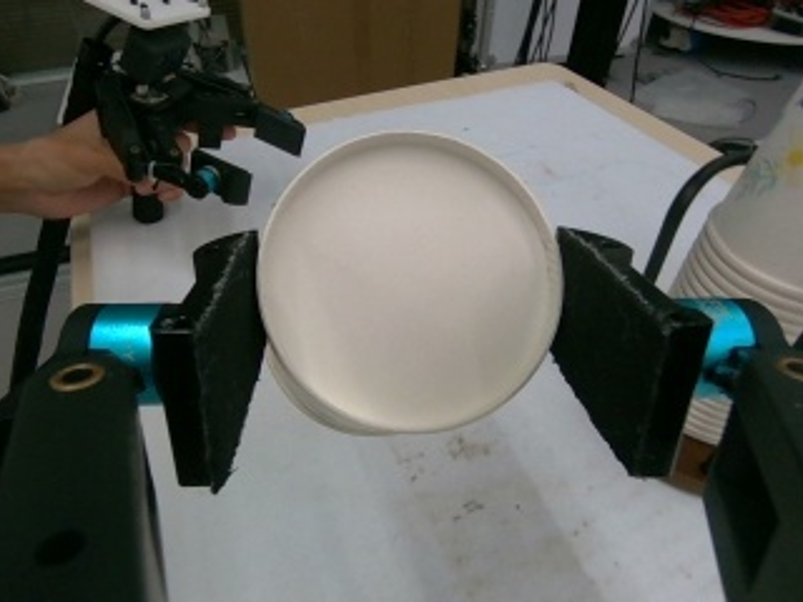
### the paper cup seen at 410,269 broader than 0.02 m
yep

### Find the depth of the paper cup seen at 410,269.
roughly 0.100 m

